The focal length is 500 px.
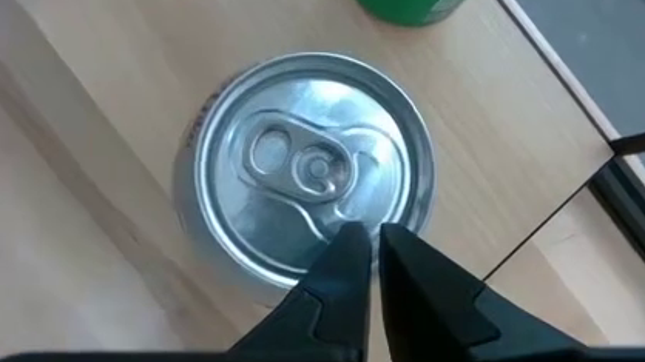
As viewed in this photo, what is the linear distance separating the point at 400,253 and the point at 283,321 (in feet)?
0.098

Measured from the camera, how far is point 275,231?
4.89 inches

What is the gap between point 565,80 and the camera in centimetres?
26.2

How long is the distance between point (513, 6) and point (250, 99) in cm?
19.9

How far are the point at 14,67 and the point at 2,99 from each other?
1.8cm

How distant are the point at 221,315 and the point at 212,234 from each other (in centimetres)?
15.7

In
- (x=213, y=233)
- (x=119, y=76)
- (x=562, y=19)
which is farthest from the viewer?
(x=562, y=19)

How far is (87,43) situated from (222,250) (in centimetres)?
15.3

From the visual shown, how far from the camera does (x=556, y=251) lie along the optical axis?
0.985ft

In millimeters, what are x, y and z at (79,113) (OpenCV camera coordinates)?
(-127, -36, 264)

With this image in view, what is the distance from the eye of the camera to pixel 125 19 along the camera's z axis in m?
0.228

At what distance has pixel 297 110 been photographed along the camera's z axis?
13.0cm

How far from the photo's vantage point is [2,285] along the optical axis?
0.822 feet

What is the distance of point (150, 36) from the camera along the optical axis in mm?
229

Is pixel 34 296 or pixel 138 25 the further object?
pixel 34 296

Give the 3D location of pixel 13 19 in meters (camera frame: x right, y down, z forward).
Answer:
(-0.163, -0.085, 0.263)

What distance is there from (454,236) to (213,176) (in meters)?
0.152

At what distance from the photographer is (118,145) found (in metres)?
0.266

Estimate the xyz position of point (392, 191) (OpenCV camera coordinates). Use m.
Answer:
(0.019, 0.003, 0.131)

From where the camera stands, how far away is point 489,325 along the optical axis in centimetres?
6.3

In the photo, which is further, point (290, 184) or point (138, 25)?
point (138, 25)

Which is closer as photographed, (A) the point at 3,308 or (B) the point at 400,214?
(B) the point at 400,214

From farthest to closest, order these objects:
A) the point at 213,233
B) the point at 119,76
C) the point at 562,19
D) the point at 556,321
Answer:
the point at 562,19 > the point at 556,321 > the point at 119,76 > the point at 213,233
